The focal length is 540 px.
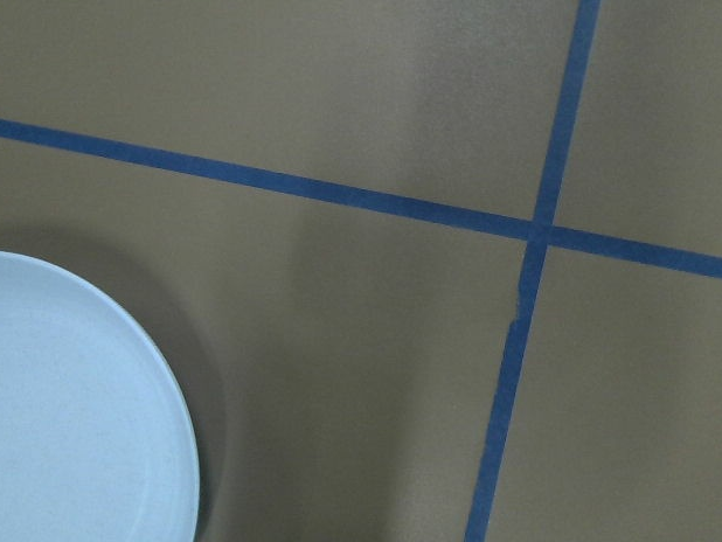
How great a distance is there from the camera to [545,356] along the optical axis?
0.880ft

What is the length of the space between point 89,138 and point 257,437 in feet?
0.605

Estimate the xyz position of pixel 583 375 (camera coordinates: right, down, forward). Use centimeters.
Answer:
(11.0, 5.2, 26.6)

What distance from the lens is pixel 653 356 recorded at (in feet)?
0.864

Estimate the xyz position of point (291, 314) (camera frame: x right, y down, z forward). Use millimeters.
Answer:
(-36, 23, 280)

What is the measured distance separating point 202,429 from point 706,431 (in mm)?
252

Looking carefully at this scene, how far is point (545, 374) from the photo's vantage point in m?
0.268

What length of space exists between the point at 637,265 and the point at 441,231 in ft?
0.317

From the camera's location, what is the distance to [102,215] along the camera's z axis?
29.1 centimetres

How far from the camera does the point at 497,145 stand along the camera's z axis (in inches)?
10.68

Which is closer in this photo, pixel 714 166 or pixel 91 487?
pixel 714 166

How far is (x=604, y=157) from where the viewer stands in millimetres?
266

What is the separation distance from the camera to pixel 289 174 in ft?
0.922

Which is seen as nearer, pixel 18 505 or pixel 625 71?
pixel 625 71

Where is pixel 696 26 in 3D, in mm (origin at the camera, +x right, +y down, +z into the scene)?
(164, -120, 263)

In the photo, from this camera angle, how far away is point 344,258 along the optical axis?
10.95 inches

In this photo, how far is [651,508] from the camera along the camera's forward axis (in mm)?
263

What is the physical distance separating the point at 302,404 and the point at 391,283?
7.8 cm

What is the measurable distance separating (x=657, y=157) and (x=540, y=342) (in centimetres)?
10.7

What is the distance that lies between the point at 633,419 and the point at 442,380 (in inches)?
3.71
